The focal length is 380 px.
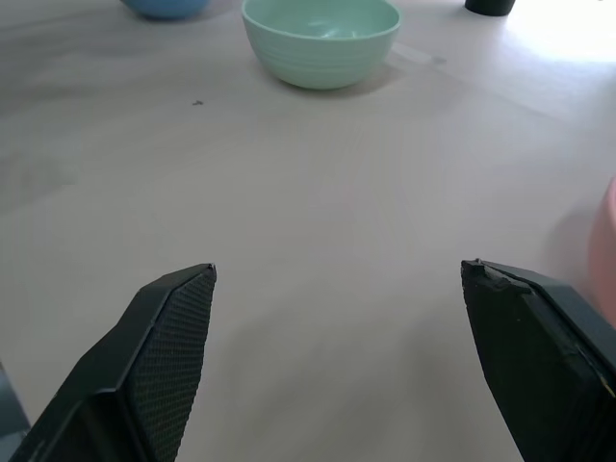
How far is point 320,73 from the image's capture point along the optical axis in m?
0.297

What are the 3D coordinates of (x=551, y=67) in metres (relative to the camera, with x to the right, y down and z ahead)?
(0.242, -0.162, 0.371)

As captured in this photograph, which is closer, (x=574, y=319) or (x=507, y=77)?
(x=574, y=319)

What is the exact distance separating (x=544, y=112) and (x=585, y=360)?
319mm

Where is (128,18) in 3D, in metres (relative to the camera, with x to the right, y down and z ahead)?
(-0.196, -0.237, 0.417)

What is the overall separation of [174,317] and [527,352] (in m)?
0.067

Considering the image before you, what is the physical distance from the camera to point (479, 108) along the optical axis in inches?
12.27

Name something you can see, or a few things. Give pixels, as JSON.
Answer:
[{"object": "green bowl", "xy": [320, 39]}]

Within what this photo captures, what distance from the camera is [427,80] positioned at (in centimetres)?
34.0

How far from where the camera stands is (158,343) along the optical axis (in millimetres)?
66

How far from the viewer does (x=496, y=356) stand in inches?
3.20

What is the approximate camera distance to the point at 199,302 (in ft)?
0.293

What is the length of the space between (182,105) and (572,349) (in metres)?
0.293

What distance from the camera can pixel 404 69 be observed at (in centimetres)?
35.3

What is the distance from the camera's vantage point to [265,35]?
27.6 cm

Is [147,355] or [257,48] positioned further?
[257,48]

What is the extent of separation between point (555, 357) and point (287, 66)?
0.926 feet

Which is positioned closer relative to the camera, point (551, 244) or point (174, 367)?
point (174, 367)
